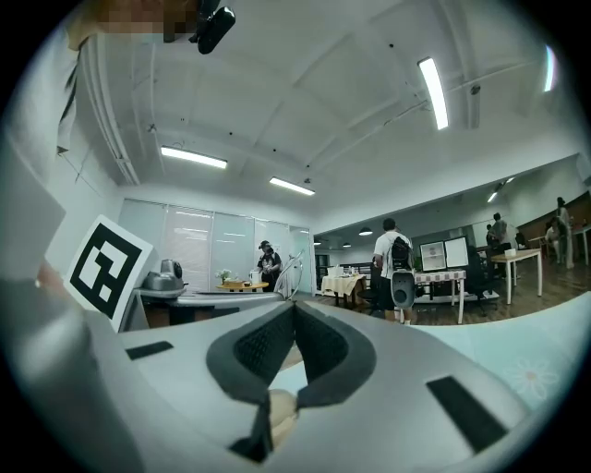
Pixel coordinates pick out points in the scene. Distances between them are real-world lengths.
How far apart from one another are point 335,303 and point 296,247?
2.123m

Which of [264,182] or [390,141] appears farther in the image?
[264,182]

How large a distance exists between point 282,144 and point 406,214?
5176mm

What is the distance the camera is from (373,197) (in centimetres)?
332.4

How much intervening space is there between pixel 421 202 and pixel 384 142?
64.99 inches

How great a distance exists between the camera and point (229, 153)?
2870mm

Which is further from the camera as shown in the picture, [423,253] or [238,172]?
[238,172]

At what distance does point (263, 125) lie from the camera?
2.374m

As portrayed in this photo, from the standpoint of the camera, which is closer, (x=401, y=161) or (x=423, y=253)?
(x=423, y=253)

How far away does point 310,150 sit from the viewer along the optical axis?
313.8 cm

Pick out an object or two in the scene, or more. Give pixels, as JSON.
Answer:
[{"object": "case", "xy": [277, 408]}]

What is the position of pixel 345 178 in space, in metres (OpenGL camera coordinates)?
(1.605, 1.753, -4.024)

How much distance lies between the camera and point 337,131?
2556mm

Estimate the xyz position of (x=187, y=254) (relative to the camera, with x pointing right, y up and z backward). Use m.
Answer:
(-2.333, -0.428, -2.619)

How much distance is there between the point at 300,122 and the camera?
2.369 m

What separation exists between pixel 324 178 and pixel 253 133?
96.41 inches

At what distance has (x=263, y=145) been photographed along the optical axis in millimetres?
2919

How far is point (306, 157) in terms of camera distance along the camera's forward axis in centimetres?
338.7
